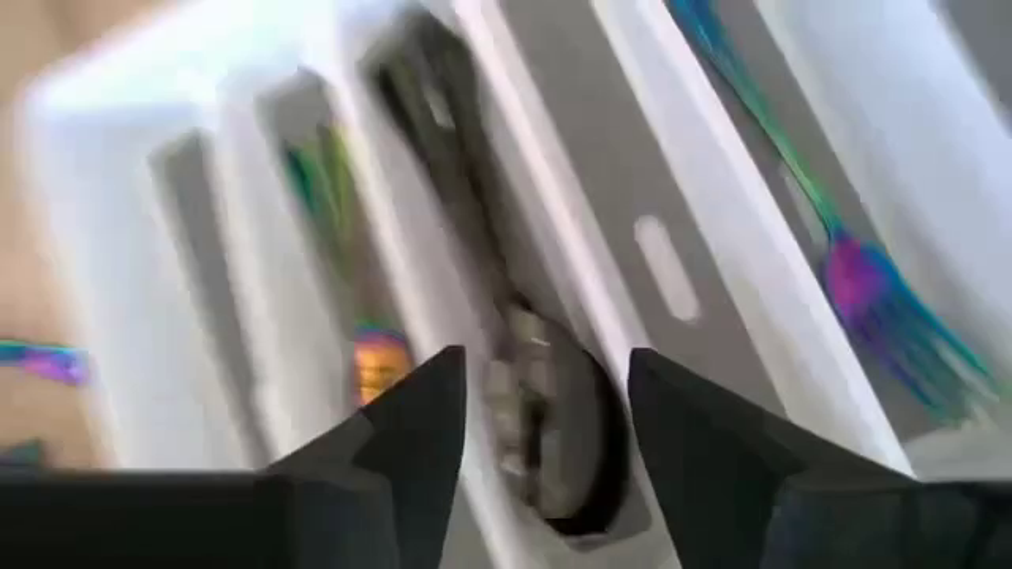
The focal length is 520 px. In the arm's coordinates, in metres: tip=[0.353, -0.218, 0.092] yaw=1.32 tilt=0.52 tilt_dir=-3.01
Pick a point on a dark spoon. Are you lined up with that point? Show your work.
Dark spoon: pixel (538, 419)
Spot straight below the gripper: (577, 358)
Error right in the picture: about -0.013 m
Error up in the picture: about -0.021 m
Picture right, in the arm's axes = (cos(yaw), sin(yaw)) = (cos(1.32), sin(1.32)) = (0.248, 0.969)
Picture up, in the arm's axes = (-sin(yaw), cos(yaw)) = (-0.969, 0.248)
Move = error right * picture right + error up * picture up = -0.013 * (0.248, 0.969) + (-0.021) * (-0.969, 0.248) = (0.017, -0.018) m
Goal = tip + move = (0.353, -0.218) + (0.017, -0.018) = (0.370, -0.236) m
Length of the move = sqrt(0.017^2 + (-0.018)^2) = 0.025 m
Lined up (within 0.02 m)? 0.025 >= 0.02, so no
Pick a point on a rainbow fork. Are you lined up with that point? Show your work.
Rainbow fork: pixel (862, 277)
Spot straight below the gripper: (577, 358)
Error right in the picture: about 0.096 m
Error up in the picture: about 0.028 m
Picture right, in the arm's axes = (cos(yaw), sin(yaw)) = (cos(1.32), sin(1.32)) = (0.248, 0.969)
Picture up, in the arm's axes = (-sin(yaw), cos(yaw)) = (-0.969, 0.248)
Move = error right * picture right + error up * picture up = 0.096 * (0.248, 0.969) + 0.028 * (-0.969, 0.248) = (-0.003, 0.100) m
Goal = tip + move = (0.353, -0.218) + (-0.003, 0.100) = (0.350, -0.118) m
Length of the move = sqrt((-0.003)^2 + 0.100^2) = 0.100 m
Lined up (within 0.02 m)? 0.100 >= 0.02, so no
